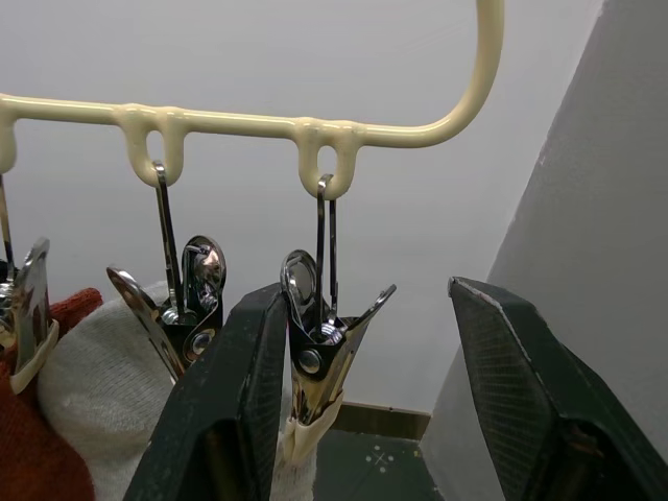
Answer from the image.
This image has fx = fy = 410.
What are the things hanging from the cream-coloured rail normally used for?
They are normally used to grip laundry or clothing so it can hang.
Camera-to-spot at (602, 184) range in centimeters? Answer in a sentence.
The image puts the spot at (602, 184) at a depth of 46.4 cm.
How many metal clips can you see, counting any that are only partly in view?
Three
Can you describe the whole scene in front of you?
Shiny metal clips hang from a cream-coloured rail with a curved end, and white and reddish-brown fabric hangs below. My two dark gripper fingers reach in from the bottom, with one in front of the fabric. Behind are plain pale walls and a dark green floor.
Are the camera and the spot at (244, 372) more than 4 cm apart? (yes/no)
Yes.
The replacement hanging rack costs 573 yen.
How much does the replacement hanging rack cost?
573 yen
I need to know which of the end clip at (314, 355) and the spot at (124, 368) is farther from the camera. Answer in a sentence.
Between the end clip at (314, 355) and the spot at (124, 368), the greater distance from the camera belongs to the spot at (124, 368).
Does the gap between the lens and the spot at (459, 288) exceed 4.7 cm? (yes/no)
Yes.
